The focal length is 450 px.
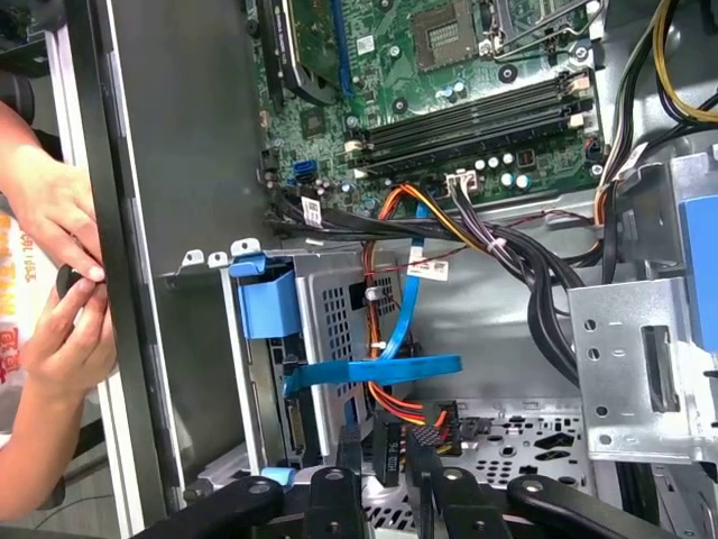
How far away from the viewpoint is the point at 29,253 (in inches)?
25.76

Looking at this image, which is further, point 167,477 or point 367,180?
point 367,180

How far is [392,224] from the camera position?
0.867 feet

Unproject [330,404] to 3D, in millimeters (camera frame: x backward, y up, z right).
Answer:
(-223, -65, -13)

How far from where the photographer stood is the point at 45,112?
2.250ft

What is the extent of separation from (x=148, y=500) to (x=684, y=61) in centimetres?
38.5

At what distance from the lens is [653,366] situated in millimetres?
143

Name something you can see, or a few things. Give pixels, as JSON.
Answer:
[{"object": "black-plugged disk wire", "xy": [389, 441]}]

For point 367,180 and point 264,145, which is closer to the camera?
point 367,180

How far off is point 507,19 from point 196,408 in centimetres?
30.6

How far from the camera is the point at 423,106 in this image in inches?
12.32

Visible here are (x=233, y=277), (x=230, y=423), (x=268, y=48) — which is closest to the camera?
(x=233, y=277)

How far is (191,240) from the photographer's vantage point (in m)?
0.268

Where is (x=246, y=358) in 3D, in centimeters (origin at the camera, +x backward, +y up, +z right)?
(-22.3, -4.2, -5.5)

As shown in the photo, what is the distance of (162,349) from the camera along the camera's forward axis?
0.230 metres

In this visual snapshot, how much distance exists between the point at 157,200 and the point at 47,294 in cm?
54.8

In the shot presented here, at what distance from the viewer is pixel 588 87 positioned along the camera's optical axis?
0.833ft

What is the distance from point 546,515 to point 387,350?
17.6 cm
